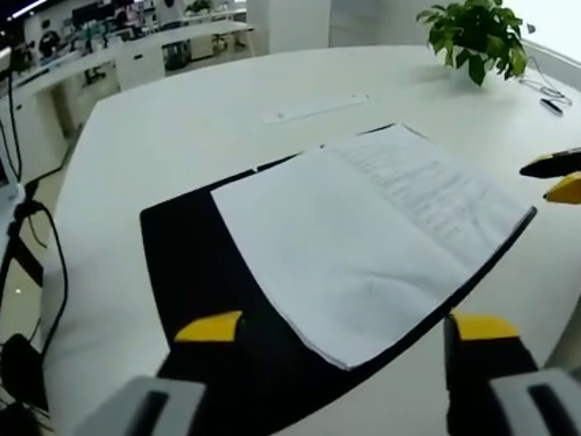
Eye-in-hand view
Query: Depth to pixel (242, 191), please.
Result: Approximately 39.2 cm.
Query: ok so pixel (388, 25) and pixel (257, 175), which one is further away from the camera in this shot
Result: Pixel (388, 25) lies farther out.
Query: Please estimate how far pixel (242, 191) lies from pixel (388, 25).
Result: roughly 314.0 cm
Query: What's the camera depth reading for pixel (493, 120)?
Result: The camera is 55.0 cm from pixel (493, 120).
Query: Tell me the distance from the viewpoint to pixel (527, 44).
Result: Roughly 140.1 cm.
Query: Of pixel (132, 230) and pixel (453, 245), which one is farther from the camera?
Result: Pixel (132, 230) lies farther out.
Query: Estimate how far pixel (493, 120) lies from pixel (132, 230) in the physical scene.
Result: approx 78.1 cm
Query: Any idea how far pixel (527, 44) is from pixel (257, 175)?
Result: Straight line: 252.4 cm.
